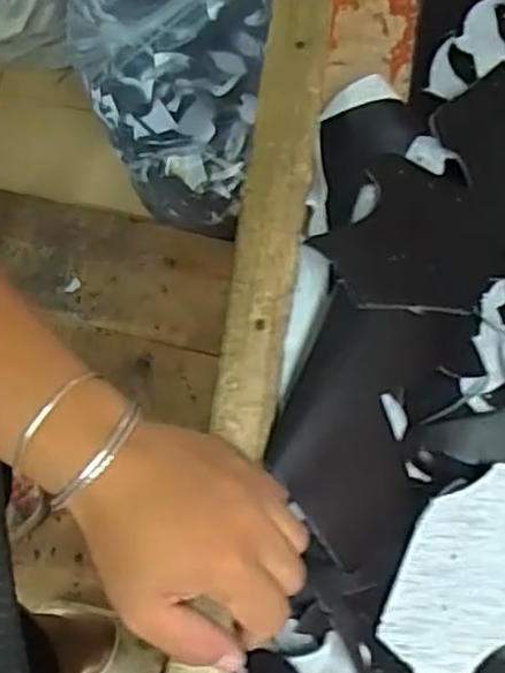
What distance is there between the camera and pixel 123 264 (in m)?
1.413

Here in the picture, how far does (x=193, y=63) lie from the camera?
1.072 metres

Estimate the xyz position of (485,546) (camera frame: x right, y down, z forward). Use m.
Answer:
(0.128, 0.116, 0.447)

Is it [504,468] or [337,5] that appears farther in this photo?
[337,5]

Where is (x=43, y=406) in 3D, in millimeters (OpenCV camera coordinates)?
(-99, 32, 344)

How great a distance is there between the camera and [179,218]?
4.507 feet

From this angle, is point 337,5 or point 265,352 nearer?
point 265,352

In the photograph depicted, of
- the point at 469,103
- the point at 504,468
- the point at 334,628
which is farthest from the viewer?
the point at 469,103

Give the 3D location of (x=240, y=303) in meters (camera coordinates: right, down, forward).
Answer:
(-0.008, -0.020, 0.431)

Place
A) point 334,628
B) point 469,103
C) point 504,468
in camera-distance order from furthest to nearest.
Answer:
point 469,103 > point 504,468 > point 334,628

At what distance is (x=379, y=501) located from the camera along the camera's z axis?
0.441m

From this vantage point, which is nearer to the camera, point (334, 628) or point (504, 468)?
point (334, 628)

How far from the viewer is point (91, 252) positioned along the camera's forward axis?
1423 millimetres

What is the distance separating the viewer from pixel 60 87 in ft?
4.829

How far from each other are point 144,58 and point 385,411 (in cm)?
81.1

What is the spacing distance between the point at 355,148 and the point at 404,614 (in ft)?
0.918

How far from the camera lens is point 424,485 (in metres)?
0.442

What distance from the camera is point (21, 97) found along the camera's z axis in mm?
1486

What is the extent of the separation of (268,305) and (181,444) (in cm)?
10.4

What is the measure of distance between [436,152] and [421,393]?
15.7 centimetres

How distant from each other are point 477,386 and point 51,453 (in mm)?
273

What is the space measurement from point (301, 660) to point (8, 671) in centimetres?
33.9

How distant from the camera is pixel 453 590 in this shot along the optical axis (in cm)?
43.9
